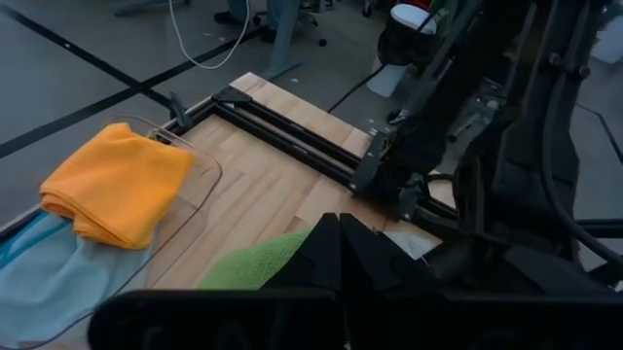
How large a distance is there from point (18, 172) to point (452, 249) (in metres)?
1.832

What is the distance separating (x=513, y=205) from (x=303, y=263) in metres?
0.203

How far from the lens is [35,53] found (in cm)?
195.2

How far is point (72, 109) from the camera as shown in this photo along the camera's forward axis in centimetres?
173.6

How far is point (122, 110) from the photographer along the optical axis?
1.834 m

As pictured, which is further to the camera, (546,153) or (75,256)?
(75,256)

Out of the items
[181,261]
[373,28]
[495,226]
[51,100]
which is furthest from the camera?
[373,28]

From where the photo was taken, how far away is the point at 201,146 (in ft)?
1.849

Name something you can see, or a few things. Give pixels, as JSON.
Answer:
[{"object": "clear tray", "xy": [200, 170]}]

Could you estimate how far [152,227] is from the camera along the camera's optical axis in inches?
15.32

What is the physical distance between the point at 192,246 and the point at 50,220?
159 mm

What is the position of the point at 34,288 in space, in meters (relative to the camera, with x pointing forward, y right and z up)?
(0.316, -0.283, -0.112)

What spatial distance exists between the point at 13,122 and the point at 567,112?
217.2cm

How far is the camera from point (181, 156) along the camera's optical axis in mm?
411

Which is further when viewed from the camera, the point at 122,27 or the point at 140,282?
the point at 122,27

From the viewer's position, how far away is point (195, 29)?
2743 millimetres

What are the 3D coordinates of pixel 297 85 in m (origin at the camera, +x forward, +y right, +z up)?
(2.563, -0.136, 0.757)

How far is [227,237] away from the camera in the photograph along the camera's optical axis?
1.495 ft
